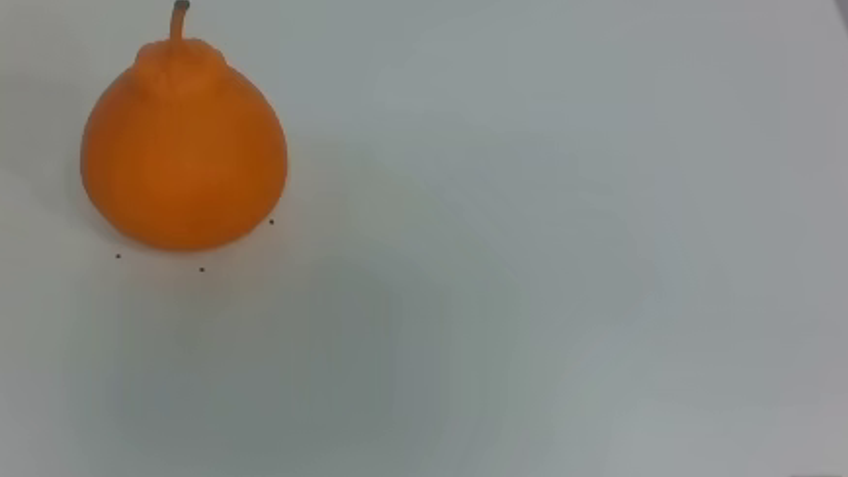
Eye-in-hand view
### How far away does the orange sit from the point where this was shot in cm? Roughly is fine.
approximately 46cm

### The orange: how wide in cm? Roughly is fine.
approximately 8cm

